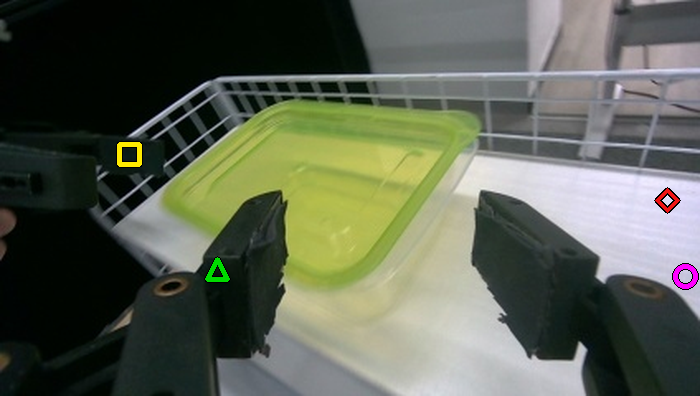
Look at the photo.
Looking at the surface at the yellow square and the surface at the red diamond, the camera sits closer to the surface at the red diamond.
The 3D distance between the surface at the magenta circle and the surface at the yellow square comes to 308 mm.
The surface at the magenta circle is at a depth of 157 mm.
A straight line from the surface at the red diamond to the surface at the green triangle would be 222 mm long.
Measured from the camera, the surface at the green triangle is 68 mm away.
